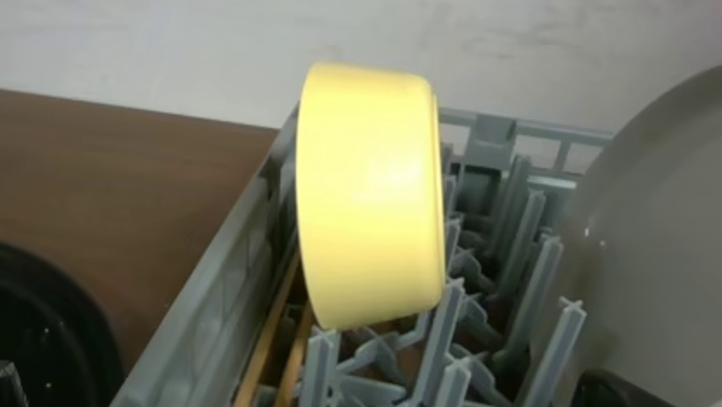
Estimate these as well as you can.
**Question:** Can you estimate how far the spot at (199, 345) is from the spot at (239, 350), in mm?
**Answer:** Around 61 millimetres.

**Question:** Please tell me the depth of the spot at (170, 94) as seen from the camera. [mm]
**Answer:** Around 626 millimetres.

**Question:** depth of the spot at (199, 345)
[mm]
**Answer:** Around 233 millimetres.

**Question:** Depth-wise, the spot at (693, 264) or the spot at (52, 4): which comes first?
**Answer:** The spot at (693, 264).

**Question:** I'd like the distance from the camera to the spot at (239, 350). [mm]
**Answer:** Around 291 millimetres.

**Question:** Estimate the camera's range to the spot at (477, 323). [mm]
**Answer:** Around 374 millimetres.

